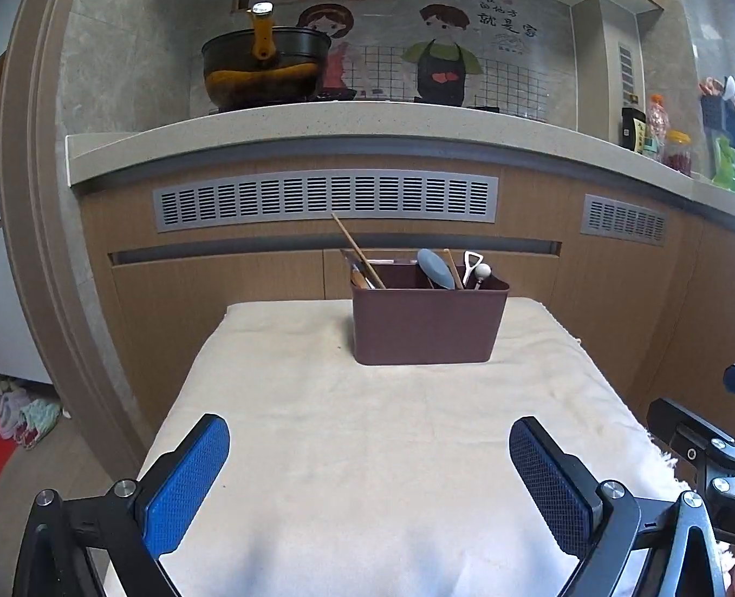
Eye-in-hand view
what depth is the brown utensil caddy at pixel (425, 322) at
Approximately 378mm
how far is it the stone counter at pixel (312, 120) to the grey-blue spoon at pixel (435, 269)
Approximately 280mm
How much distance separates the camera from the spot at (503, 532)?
Approximately 195mm
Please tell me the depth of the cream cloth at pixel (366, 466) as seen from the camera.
Approximately 266mm
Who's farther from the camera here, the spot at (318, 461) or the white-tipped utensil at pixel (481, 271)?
The white-tipped utensil at pixel (481, 271)
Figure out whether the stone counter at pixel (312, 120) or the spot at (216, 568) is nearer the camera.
The spot at (216, 568)
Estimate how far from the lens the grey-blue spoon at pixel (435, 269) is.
Approximately 410mm
